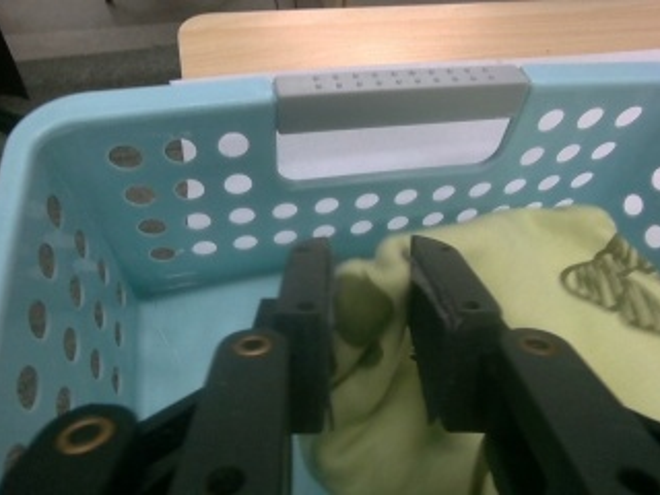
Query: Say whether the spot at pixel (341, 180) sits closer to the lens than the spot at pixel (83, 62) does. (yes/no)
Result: yes
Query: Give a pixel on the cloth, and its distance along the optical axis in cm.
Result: (364, 310), 9.4 centimeters
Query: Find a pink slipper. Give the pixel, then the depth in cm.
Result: no pink slipper visible
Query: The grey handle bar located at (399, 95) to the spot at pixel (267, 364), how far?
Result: 9.6 centimeters
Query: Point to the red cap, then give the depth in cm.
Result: not in frame
